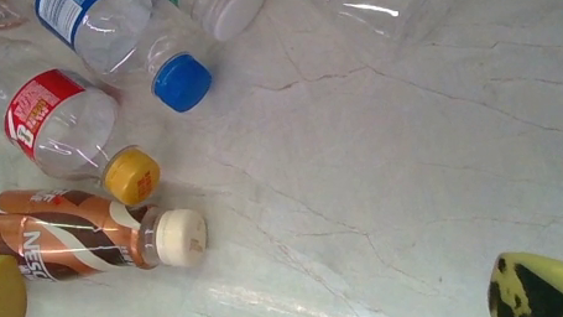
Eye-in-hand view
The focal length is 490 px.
Q1. Which border of the image, right or left, is nearer to the yellow cap at column 131, row 178?
A1. left

Q2. Printing this photo line by line beginning at the top, would the brown bottle at column 62, row 234 start printing later than the yellow cap at column 131, row 178?
A2. yes

